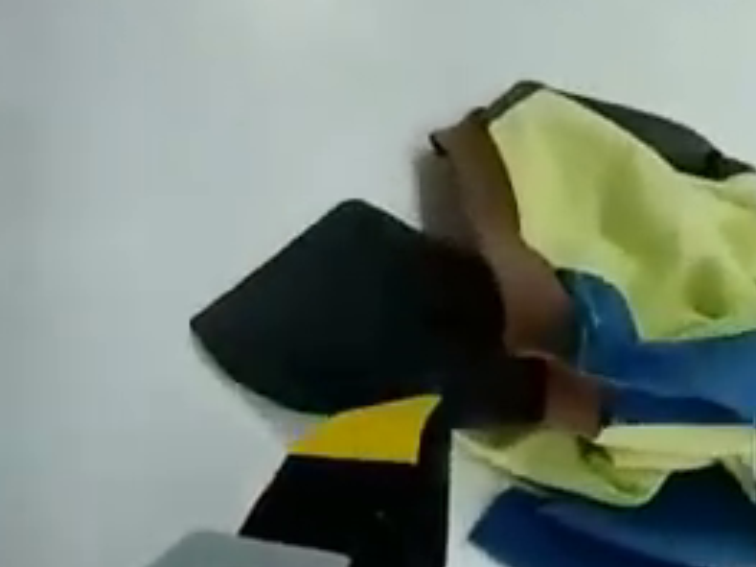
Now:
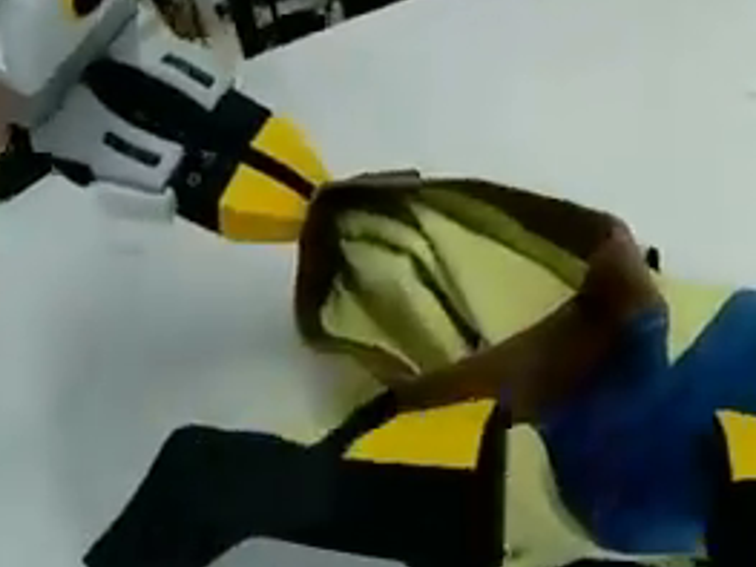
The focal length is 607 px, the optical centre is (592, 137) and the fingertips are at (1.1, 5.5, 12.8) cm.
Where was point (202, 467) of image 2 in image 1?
[342, 250]
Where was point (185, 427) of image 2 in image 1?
[353, 203]
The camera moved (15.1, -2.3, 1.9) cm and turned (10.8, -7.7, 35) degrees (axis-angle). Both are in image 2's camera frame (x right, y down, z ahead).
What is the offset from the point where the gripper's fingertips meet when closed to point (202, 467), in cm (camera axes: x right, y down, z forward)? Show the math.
In image 1: (342, 250)
Lens distortion: too large to triangulate
Depth ~ 17.2 cm
Right of the camera ~ -15.0 cm
Down from the camera ~ 12.7 cm
Offset = (right, down, depth) - fingertips = (-15.0, 12.7, 17.2) - (1.1, 5.5, 12.8) = (-16.1, 7.2, 4.4) cm
Between the fingers? no
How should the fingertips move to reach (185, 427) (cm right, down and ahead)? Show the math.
In image 1: (353, 203)
Lens distortion: too large to triangulate
Depth ~ 19.0 cm
Right of the camera ~ -17.0 cm
Down from the camera ~ 12.1 cm
Offset = (right, down, depth) - fingertips = (-17.0, 12.1, 19.0) - (1.1, 5.5, 12.8) = (-18.1, 6.6, 6.2) cm
Between the fingers? no
